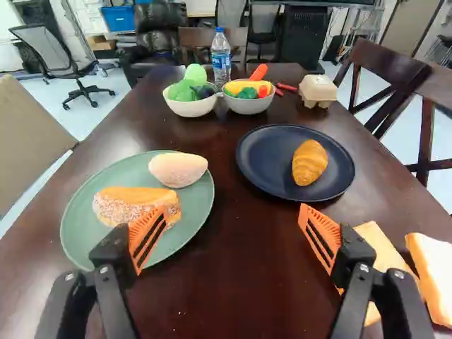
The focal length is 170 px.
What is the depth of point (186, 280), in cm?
22.6
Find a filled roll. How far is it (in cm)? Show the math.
Location: (123, 205)
Opposite edges: (92, 206), (179, 206)
Apparent size = 179 - 92 = 87 px
Physical size: about 13.0 cm
Depth = focal length * physical size / apparent size = 170 * 13.0 / 87 = 25.4 cm
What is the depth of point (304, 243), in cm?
26.0
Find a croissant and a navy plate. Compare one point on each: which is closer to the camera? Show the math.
Croissant: pixel (310, 162), depth: about 32.8 cm
Navy plate: pixel (263, 161), depth: about 38.2 cm
Comparison: 32.8 < 38.2
Answer: croissant
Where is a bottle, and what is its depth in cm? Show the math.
Location: (220, 58)
Opposite edges: (211, 57), (230, 56)
Apparent size = sqrt((230 - 211)^2 + (57 - 56)^2) = 19 px
Physical size: about 6.3 cm
Depth = focal length * physical size / apparent size = 170 * 6.3 / 19 = 56.4 cm
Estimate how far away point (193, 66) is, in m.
0.521
